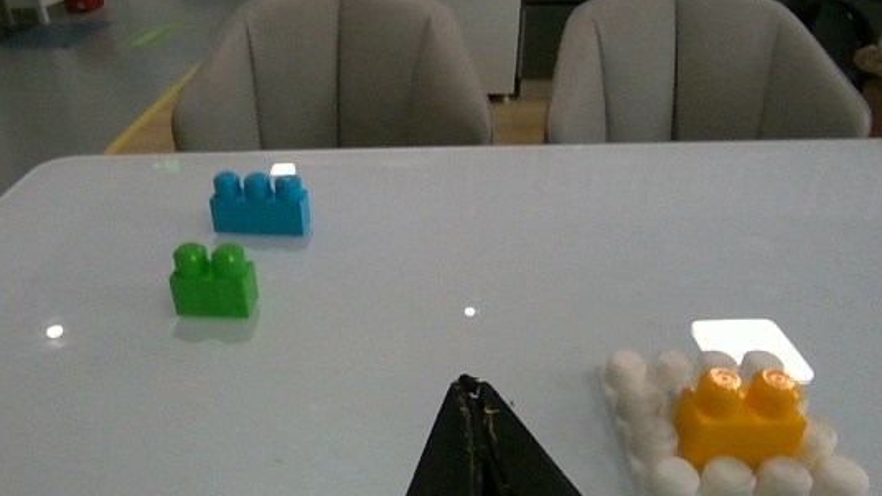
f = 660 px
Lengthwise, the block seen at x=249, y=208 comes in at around 10.0 centimeters.
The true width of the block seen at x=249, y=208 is 6.1 centimeters.
